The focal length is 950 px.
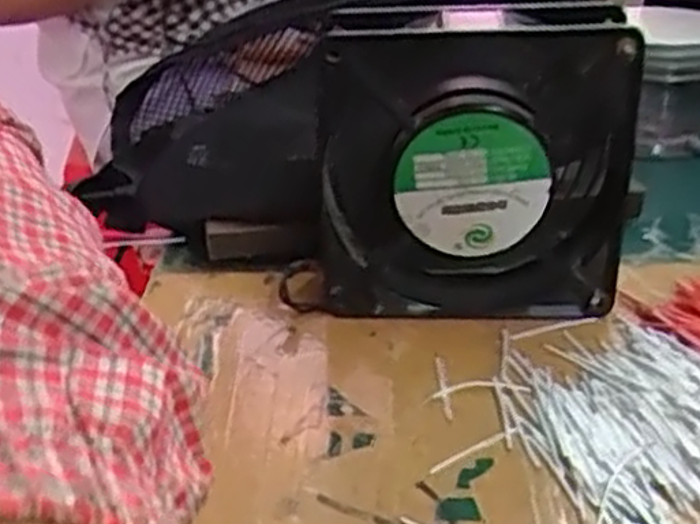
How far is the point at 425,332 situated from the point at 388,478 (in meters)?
0.091

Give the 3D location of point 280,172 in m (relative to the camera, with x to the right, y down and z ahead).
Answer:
(-0.035, -0.045, 0.479)

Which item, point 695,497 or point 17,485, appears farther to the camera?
point 695,497

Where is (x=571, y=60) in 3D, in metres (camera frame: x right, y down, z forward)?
(0.082, -0.075, 0.360)

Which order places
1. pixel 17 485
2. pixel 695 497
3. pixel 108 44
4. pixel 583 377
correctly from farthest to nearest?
pixel 108 44
pixel 583 377
pixel 695 497
pixel 17 485

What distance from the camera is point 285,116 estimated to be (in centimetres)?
46.5

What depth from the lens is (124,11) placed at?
1163 millimetres

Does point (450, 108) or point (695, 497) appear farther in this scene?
point (450, 108)

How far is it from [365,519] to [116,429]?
0.131m

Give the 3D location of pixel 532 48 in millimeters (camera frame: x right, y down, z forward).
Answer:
(68, -80, 361)

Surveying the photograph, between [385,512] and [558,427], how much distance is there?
71 mm

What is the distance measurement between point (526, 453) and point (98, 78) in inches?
39.03

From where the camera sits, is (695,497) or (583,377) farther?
(583,377)

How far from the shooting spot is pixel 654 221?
1.513ft

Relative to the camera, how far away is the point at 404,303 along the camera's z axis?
1.326 feet

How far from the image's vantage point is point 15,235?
261 millimetres

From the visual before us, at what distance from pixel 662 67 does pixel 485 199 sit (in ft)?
0.642

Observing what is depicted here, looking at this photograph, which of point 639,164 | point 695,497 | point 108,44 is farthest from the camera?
point 108,44

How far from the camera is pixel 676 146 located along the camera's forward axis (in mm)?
544

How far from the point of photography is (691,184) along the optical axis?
52.1 cm

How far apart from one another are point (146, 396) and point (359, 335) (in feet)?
0.647

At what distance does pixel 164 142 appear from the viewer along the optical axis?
1.795 ft

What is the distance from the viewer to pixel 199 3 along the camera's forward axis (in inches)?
48.07
